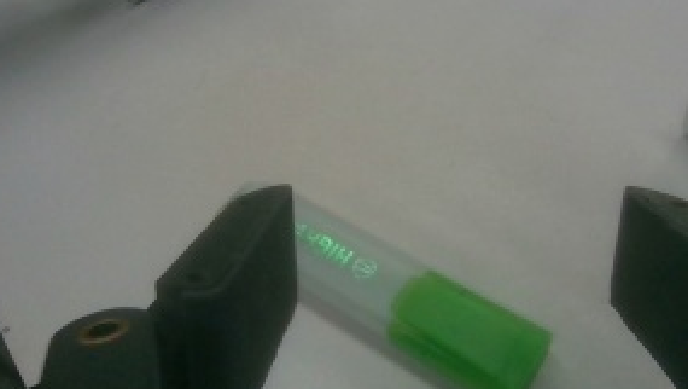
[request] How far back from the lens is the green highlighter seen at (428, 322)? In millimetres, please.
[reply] It's about 143 mm away.
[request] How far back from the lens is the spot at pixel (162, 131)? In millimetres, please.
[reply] It's about 256 mm away.
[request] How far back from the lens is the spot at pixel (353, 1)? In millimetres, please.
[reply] It's about 283 mm away.
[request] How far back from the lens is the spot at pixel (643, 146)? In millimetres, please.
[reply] It's about 174 mm away.
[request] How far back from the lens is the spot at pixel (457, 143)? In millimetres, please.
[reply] It's about 199 mm away.
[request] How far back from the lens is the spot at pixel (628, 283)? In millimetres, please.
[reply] It's about 90 mm away.
